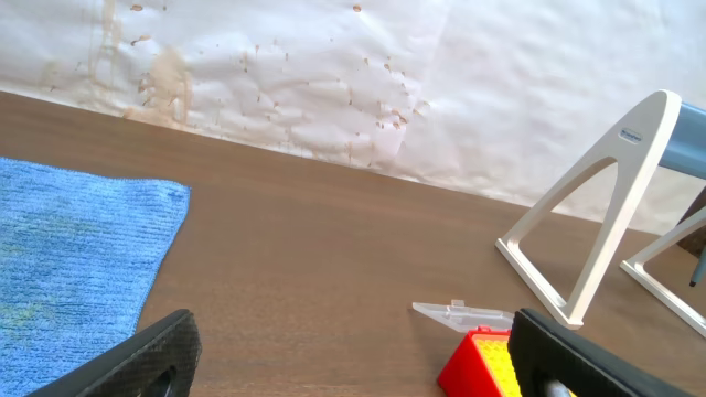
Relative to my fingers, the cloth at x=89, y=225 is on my left.
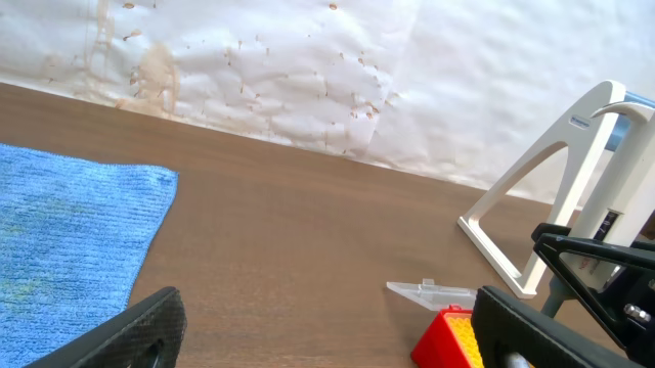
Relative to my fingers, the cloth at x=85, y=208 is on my left.
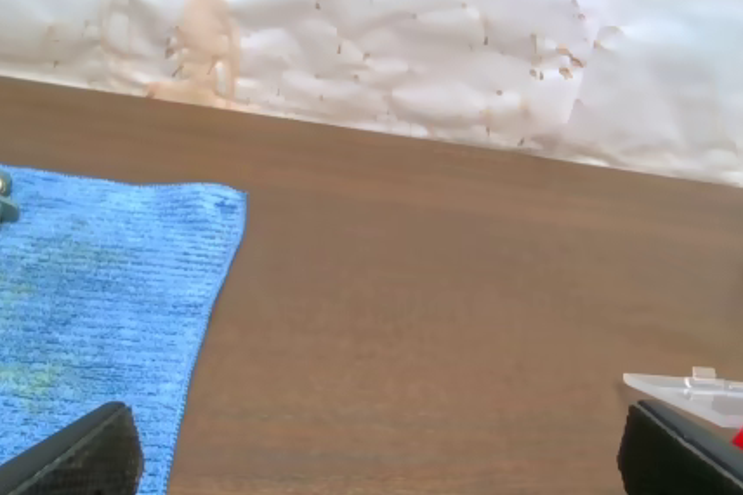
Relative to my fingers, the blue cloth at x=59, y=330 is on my left.
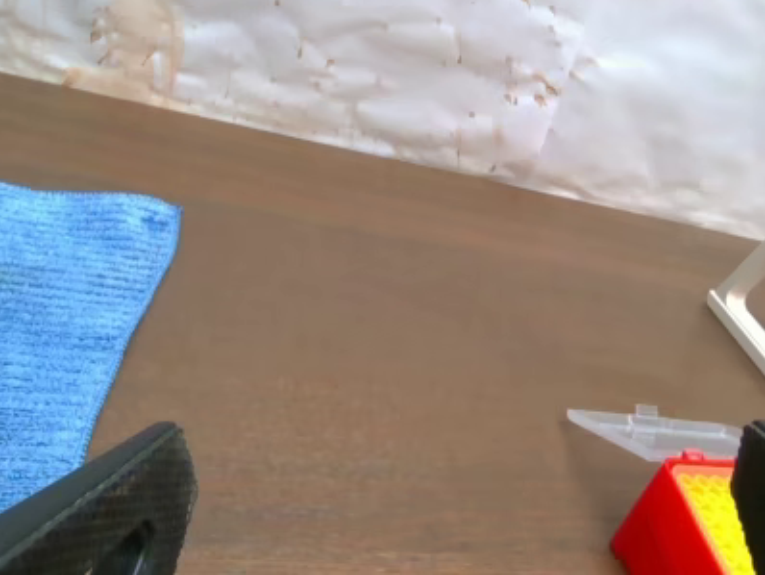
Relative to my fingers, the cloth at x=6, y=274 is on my left.
